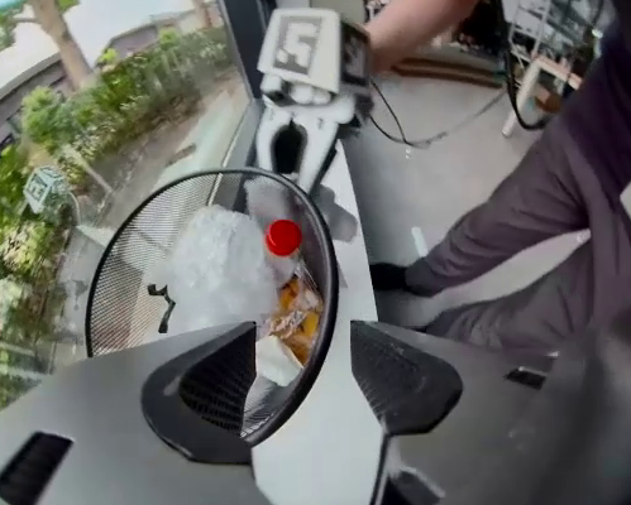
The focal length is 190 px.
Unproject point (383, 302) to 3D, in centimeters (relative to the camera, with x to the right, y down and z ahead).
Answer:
(26.9, 19.9, 73.3)

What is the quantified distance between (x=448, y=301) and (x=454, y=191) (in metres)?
0.598

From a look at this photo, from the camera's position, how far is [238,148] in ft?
1.581

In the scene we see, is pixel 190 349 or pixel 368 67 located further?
pixel 368 67

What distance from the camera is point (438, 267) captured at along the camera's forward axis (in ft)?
1.527

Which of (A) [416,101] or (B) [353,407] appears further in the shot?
(A) [416,101]

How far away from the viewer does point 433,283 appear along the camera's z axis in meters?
0.518

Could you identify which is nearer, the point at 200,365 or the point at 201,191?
the point at 200,365

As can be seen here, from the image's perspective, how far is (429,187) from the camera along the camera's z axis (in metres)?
0.910

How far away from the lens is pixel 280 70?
0.118 metres

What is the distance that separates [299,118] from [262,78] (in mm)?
737

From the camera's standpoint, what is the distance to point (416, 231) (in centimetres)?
82.6

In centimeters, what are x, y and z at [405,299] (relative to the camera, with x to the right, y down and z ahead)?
(35.7, 19.2, 72.7)

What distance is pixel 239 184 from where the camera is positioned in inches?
16.20

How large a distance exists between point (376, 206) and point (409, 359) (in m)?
0.908

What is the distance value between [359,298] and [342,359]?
11.0cm

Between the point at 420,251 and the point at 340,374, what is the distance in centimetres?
67.6

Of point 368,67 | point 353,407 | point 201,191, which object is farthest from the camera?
point 201,191

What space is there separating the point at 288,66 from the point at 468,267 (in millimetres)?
490

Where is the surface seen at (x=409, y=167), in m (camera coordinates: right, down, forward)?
(0.541, -0.476, 0.971)

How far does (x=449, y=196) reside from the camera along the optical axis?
879mm

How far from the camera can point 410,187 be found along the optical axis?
3.013 feet

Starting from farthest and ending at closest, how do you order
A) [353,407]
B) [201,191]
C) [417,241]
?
1. [417,241]
2. [201,191]
3. [353,407]
